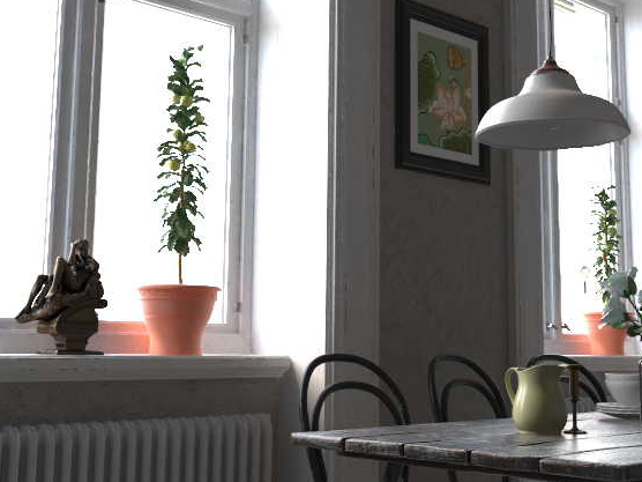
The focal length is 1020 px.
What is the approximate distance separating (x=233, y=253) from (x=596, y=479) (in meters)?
1.82

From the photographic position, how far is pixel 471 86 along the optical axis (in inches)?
150

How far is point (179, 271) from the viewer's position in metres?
3.17

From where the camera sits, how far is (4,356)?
2.67m

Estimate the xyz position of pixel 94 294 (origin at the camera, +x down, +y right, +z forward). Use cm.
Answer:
(15, -64, 290)

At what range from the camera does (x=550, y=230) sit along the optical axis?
4778 millimetres

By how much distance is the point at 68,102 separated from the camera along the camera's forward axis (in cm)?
309

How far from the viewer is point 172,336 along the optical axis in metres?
3.07

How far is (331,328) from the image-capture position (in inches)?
127

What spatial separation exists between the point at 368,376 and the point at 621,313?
38.6 inches

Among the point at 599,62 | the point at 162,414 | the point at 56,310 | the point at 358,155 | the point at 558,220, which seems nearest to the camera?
the point at 56,310

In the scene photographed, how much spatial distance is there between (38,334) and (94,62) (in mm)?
839

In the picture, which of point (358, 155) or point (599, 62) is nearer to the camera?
point (358, 155)

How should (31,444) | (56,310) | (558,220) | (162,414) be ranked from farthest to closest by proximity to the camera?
1. (558,220)
2. (162,414)
3. (56,310)
4. (31,444)

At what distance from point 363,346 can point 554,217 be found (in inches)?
72.2

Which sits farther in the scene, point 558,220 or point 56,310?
point 558,220

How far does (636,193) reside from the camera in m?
5.24

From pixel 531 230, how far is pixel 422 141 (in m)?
0.68

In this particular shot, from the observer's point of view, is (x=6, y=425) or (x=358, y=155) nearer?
(x=6, y=425)

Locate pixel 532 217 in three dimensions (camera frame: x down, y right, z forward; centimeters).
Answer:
(-9, 83, 398)

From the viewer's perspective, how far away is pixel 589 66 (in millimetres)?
11863

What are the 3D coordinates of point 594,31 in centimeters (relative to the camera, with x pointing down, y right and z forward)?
(-249, 325, 1199)

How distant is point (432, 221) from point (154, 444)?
1270 mm
